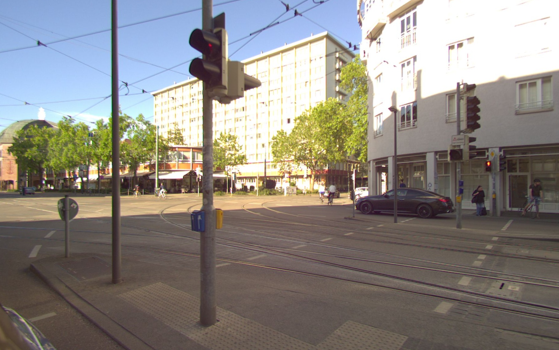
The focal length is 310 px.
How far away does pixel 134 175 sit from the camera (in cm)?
5075

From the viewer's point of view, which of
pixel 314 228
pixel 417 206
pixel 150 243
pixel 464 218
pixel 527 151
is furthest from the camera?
pixel 527 151

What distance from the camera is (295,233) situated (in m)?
11.4

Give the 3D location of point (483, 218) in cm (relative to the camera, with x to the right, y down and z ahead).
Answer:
(1035, 215, 1581)

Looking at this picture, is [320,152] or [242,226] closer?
[242,226]

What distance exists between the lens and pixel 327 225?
13608 millimetres

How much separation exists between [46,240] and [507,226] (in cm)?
1787

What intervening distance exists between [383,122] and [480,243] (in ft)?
47.5

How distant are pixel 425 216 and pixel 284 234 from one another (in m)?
7.58

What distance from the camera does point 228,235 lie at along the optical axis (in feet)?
37.3

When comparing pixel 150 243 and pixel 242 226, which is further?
pixel 242 226

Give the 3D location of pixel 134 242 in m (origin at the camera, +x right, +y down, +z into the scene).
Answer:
(-4.82, 2.18, 10.40)

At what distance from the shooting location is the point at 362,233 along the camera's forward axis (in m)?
10.7

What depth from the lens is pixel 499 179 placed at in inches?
625

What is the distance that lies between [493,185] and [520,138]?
4297 millimetres

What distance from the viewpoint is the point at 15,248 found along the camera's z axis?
10087 millimetres

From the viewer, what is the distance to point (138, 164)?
167 feet

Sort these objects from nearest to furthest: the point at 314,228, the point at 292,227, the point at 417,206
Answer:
1. the point at 314,228
2. the point at 292,227
3. the point at 417,206

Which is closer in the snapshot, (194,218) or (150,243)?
(150,243)

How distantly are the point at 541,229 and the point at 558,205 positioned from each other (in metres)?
7.34

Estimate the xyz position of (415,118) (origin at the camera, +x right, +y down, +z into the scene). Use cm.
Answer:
(823, -330, 1890)

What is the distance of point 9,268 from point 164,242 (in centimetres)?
390

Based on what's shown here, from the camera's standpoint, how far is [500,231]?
1125 centimetres
